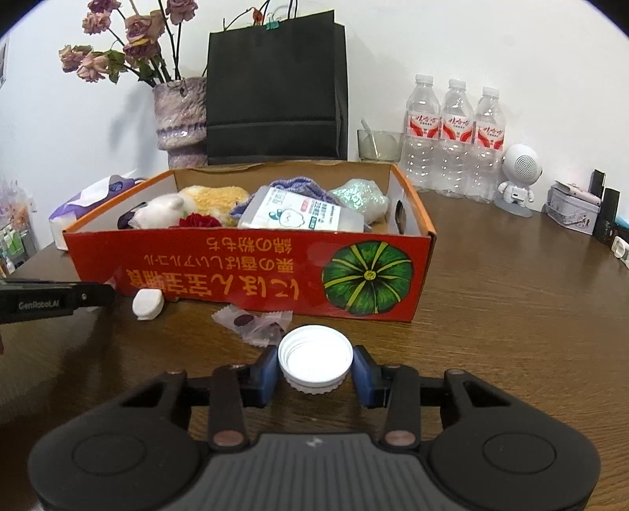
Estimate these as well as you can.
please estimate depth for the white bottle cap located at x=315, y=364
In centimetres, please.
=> The camera sees the white bottle cap located at x=315, y=364 at a depth of 13.3 cm.
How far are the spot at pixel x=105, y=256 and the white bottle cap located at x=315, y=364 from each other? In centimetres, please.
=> The vector from the spot at pixel x=105, y=256 to the white bottle cap located at x=315, y=364 has a length of 20.8 cm.
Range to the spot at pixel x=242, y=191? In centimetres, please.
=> From the viewpoint of this photo, the spot at pixel x=242, y=191 is 31.8 cm away.
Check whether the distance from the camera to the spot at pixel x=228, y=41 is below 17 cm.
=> no
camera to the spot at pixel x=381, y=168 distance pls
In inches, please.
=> The z-distance from the camera to the spot at pixel x=381, y=168 is 13.9 in.
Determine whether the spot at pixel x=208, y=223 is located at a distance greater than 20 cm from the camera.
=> yes
